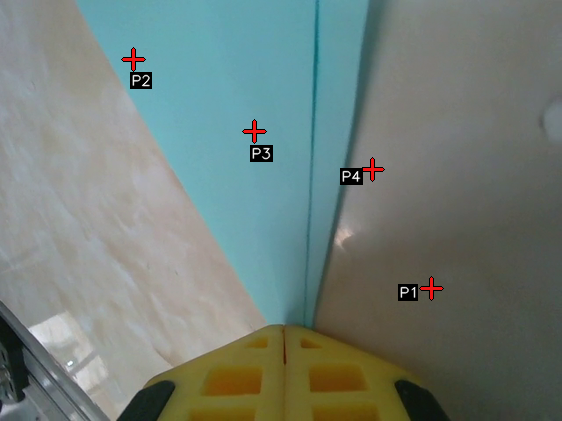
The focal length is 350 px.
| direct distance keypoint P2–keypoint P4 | 0.080 metres |
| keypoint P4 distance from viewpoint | 0.068 metres |
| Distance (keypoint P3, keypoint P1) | 0.053 metres |
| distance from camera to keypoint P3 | 0.084 metres |
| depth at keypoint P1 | 0.067 metres |
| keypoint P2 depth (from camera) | 0.102 metres |
